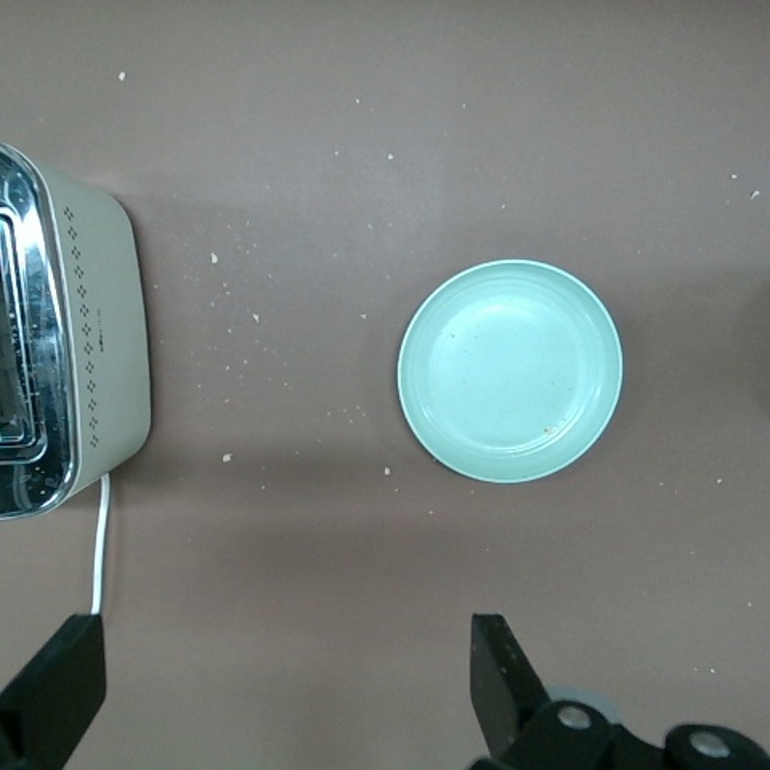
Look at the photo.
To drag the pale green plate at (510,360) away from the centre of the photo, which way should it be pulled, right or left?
right

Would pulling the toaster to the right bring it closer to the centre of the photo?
yes

